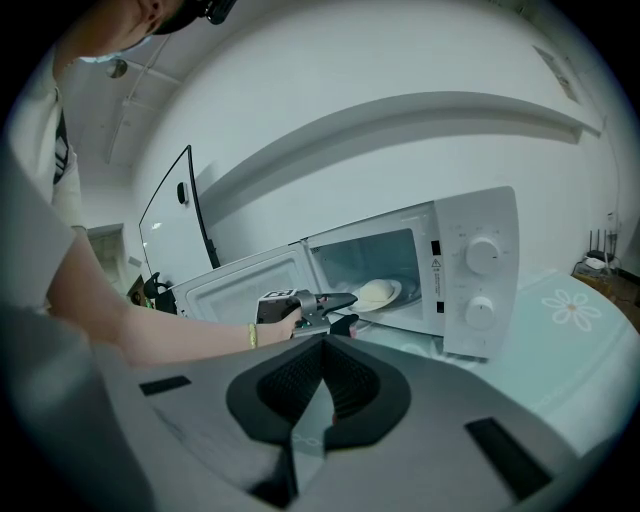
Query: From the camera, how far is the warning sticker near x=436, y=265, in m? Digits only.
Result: 0.197
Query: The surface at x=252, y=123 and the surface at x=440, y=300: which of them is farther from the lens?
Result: surface at x=252, y=123
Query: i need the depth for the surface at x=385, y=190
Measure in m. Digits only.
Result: 0.654
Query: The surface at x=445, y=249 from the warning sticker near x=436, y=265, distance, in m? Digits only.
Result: 0.045
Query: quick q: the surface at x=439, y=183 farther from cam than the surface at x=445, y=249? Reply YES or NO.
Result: YES
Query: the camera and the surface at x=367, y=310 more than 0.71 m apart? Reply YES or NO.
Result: NO
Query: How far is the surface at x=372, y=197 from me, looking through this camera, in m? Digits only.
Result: 0.678
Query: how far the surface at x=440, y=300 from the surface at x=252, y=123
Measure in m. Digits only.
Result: 0.996
